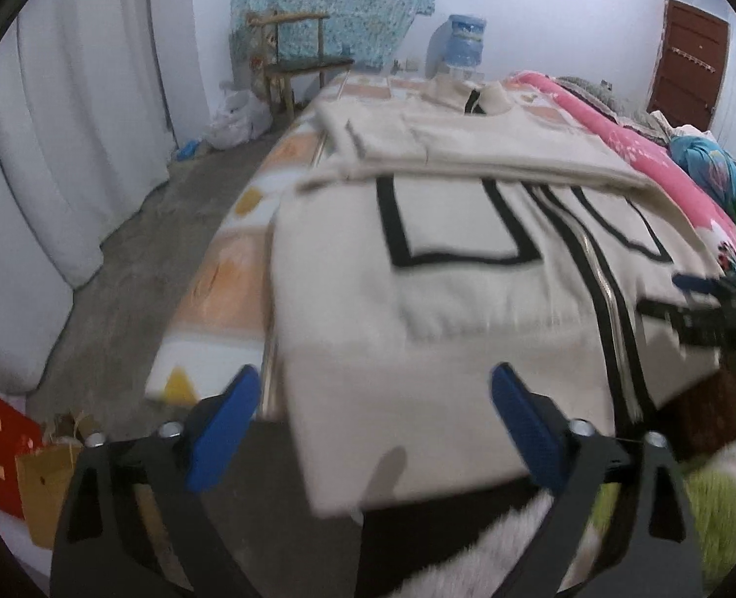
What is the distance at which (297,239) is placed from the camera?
0.206 meters

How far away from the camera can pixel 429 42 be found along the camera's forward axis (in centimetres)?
148.9

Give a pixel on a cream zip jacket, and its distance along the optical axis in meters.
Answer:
(472, 278), 0.187 meters

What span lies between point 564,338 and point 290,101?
1533mm

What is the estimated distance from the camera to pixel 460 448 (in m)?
0.140

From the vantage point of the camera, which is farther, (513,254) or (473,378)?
(513,254)

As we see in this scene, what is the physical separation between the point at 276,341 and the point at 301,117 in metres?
0.376

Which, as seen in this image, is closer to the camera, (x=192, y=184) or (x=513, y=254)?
(x=513, y=254)

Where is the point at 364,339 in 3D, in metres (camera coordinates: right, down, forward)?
(-0.002, 0.023, 0.168)

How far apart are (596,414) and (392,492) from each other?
0.456 feet

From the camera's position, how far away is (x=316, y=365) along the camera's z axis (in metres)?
0.157

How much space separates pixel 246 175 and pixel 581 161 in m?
1.288

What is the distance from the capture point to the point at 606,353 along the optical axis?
0.160m

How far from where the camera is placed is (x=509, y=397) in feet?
0.304

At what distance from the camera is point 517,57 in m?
1.428

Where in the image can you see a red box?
[3,460]

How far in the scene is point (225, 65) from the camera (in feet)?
4.393

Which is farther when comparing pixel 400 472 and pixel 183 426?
pixel 400 472

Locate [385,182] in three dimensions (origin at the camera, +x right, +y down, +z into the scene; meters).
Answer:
(0.015, -0.104, 0.256)

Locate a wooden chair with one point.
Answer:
[291, 67]

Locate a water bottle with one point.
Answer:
(463, 42)
